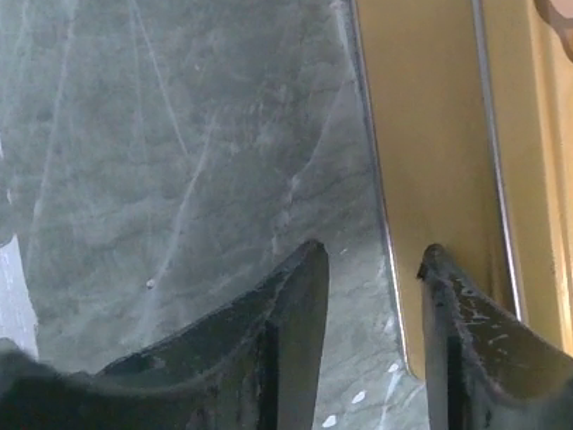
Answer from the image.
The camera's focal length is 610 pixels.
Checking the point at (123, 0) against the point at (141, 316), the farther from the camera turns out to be the point at (141, 316).
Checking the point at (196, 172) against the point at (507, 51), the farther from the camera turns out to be the point at (196, 172).
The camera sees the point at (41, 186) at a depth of 5.2 inches.
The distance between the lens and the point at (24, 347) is 5.5 inches.
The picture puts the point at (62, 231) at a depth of 5.4 inches.
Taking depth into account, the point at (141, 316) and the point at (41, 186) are 1.4 inches apart.
